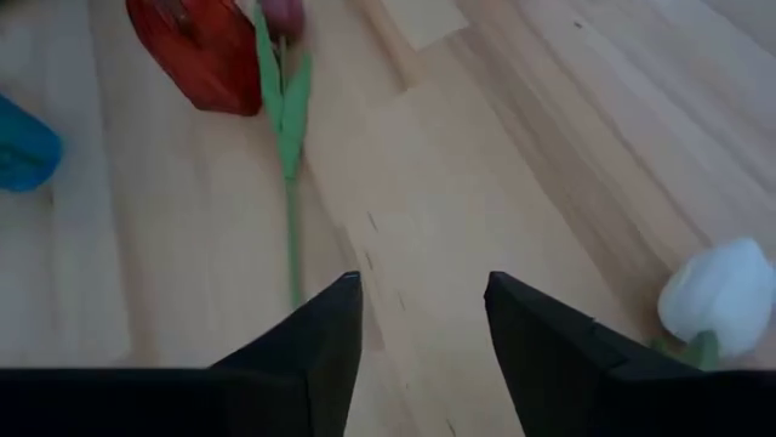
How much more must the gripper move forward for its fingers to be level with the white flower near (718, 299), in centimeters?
3.5 cm.
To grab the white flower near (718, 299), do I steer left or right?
Right.
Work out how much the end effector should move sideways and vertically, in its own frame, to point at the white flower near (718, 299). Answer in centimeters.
11.6 cm to the right; 2.6 cm down.
